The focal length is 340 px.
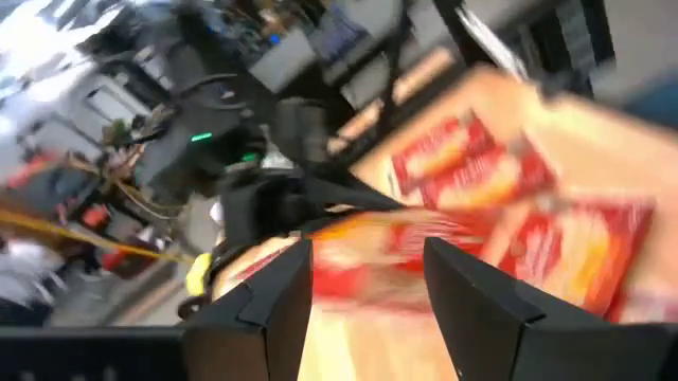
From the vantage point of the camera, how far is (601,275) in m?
0.295

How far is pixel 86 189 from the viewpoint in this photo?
4.160 meters

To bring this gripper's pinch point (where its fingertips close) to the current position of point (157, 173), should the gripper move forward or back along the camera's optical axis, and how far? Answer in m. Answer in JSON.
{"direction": "forward", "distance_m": 0.186}

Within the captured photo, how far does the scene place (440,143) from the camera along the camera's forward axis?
0.565m

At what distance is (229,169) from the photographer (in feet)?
1.011

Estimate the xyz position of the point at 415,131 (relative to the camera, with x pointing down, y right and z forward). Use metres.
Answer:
(-0.118, 0.142, 0.656)

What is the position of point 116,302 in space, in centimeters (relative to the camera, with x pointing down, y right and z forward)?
(127.1, -264.3, 398.0)

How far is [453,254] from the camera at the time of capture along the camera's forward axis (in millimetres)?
89

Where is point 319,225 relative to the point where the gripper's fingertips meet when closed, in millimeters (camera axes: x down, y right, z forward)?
(9, -30, 192)

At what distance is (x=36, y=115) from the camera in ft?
12.559

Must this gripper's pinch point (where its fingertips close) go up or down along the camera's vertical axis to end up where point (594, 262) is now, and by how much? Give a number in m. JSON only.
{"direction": "down", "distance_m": 0.043}

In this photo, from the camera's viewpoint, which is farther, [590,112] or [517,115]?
[517,115]

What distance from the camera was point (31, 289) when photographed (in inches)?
156.01

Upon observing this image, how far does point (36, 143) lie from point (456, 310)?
5211mm

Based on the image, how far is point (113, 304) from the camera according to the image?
13.047 ft

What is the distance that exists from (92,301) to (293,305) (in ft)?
17.803

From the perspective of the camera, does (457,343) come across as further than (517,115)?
No

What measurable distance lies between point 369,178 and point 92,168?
186.30 inches

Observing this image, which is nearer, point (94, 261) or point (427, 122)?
point (427, 122)

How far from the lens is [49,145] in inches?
155.28

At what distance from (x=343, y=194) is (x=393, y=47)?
467 millimetres

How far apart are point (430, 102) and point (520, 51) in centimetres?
19.5

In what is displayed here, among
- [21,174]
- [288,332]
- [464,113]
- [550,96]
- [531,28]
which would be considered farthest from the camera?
[21,174]

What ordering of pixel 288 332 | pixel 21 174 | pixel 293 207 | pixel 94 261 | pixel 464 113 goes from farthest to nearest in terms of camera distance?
pixel 94 261 > pixel 21 174 > pixel 464 113 > pixel 293 207 > pixel 288 332

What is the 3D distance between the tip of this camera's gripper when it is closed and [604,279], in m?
0.288

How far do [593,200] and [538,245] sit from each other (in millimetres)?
75

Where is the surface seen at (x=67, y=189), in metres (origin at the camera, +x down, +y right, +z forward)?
(-0.045, -3.286, 4.065)
